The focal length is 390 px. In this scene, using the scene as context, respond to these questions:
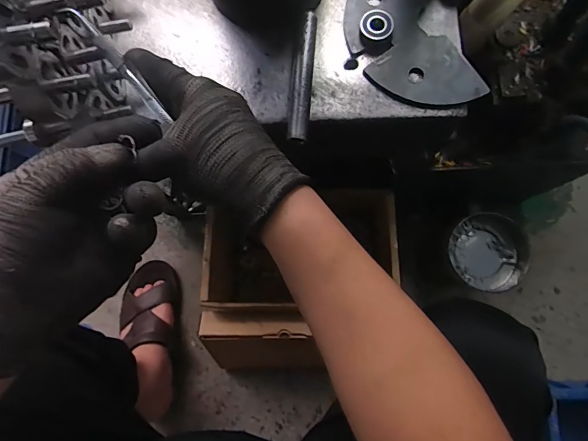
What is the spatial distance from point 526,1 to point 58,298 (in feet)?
2.10

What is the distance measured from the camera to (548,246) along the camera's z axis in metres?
0.83

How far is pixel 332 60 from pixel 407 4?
4.13 inches

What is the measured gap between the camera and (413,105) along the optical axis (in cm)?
40.1

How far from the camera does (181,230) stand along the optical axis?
866 mm

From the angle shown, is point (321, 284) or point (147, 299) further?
point (147, 299)

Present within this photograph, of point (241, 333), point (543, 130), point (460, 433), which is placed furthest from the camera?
point (241, 333)

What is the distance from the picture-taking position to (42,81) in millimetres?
295

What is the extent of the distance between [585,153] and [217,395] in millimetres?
789

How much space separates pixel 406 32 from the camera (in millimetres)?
416

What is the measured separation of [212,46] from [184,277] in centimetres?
55.8

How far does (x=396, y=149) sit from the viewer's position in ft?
1.67

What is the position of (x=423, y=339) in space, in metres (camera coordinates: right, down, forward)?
(0.092, 0.085, 0.272)

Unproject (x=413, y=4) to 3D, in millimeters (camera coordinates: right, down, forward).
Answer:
(131, -236, 423)

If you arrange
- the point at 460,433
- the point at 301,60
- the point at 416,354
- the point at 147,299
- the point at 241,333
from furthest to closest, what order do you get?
the point at 147,299 > the point at 241,333 > the point at 301,60 > the point at 416,354 > the point at 460,433

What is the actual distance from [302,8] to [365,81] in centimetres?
9.9

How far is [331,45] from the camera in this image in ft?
1.39

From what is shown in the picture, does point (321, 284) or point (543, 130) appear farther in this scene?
point (543, 130)

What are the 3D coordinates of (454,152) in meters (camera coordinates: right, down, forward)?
(0.241, -0.101, 0.576)

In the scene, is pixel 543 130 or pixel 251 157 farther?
pixel 543 130

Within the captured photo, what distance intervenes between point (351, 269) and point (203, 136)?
0.13 m

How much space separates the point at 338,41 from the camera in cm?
42.5

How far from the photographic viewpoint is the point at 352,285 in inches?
10.31
